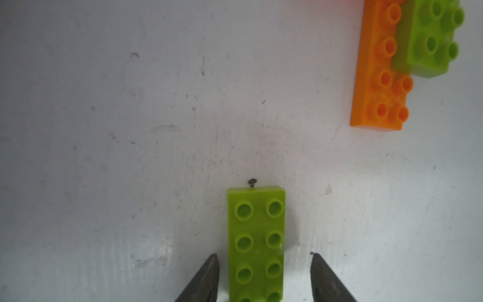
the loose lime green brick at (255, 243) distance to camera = 86 mm.
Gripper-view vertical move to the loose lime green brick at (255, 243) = Up.
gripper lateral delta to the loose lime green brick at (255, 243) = 1 mm to the right.
